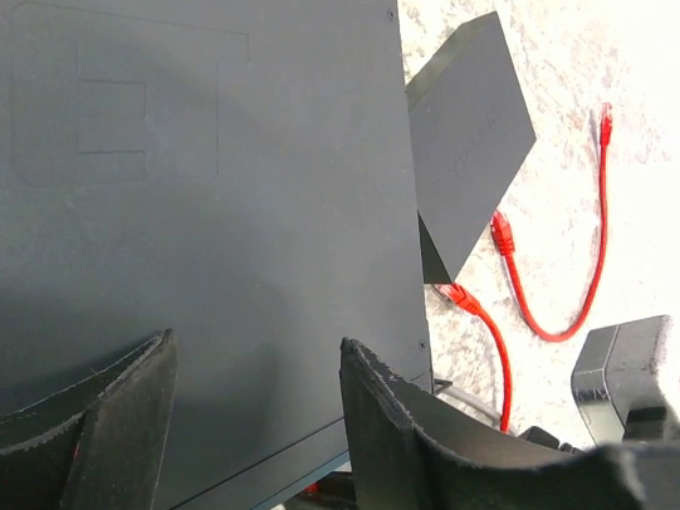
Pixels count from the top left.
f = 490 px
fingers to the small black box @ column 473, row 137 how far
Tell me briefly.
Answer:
The fingertips are 23.0 cm from the small black box.
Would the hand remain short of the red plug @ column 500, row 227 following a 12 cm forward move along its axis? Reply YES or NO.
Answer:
YES
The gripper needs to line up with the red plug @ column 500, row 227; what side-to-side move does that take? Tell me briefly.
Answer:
Around 17.2 cm to the right.
